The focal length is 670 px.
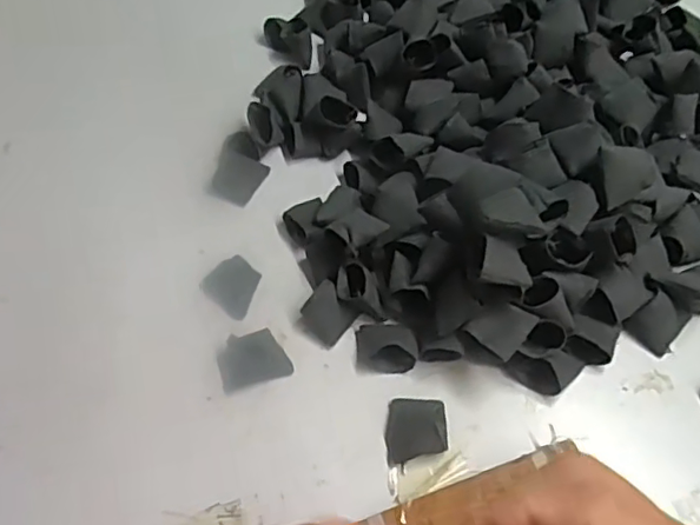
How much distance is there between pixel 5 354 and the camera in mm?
480

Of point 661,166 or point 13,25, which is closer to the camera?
point 661,166

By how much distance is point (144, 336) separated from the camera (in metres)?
0.494

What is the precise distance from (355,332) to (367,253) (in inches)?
2.37

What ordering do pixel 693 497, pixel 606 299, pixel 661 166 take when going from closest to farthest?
pixel 693 497 → pixel 606 299 → pixel 661 166

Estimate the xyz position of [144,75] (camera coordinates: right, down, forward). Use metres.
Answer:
(-0.208, -0.189, 0.681)

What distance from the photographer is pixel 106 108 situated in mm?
651

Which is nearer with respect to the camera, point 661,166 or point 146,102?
point 661,166

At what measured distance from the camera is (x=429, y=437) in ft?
1.392

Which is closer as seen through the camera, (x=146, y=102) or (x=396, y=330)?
(x=396, y=330)

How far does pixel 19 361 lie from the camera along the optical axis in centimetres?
47.8

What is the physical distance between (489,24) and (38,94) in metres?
0.442

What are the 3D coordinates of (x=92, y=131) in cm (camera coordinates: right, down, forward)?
(-24.2, -12.3, 63.3)

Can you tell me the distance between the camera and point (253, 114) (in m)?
0.575

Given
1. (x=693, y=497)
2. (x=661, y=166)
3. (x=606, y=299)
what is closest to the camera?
(x=693, y=497)

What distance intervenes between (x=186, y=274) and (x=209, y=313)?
0.046 metres

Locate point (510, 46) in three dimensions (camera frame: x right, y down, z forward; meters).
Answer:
(0.140, -0.188, 0.587)

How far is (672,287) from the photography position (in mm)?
481

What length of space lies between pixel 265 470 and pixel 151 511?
7.3cm

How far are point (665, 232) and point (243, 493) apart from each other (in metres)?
0.356

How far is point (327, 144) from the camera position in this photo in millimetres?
582

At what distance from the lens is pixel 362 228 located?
48.2cm

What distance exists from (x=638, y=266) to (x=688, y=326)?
5.7cm
